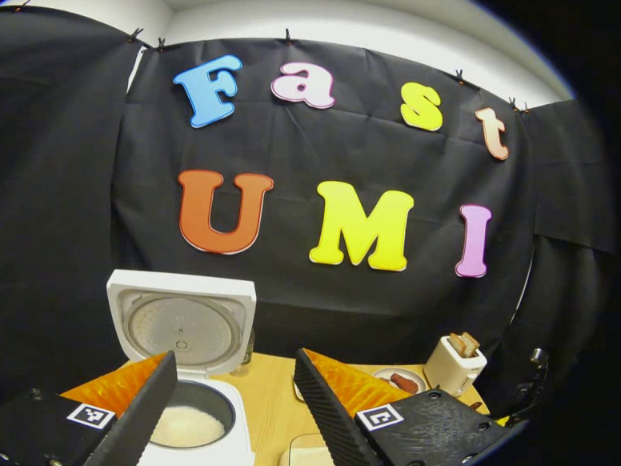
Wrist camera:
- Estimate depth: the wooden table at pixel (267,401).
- 47.4 cm
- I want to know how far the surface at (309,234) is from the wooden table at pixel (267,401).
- 55.2 cm
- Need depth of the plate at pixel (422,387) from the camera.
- 60.1 cm
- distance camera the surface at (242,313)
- 35.3 cm
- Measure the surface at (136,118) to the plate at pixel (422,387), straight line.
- 141.5 cm
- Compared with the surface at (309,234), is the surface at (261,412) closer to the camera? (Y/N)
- Y
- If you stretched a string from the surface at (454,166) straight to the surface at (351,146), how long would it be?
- 40.4 cm
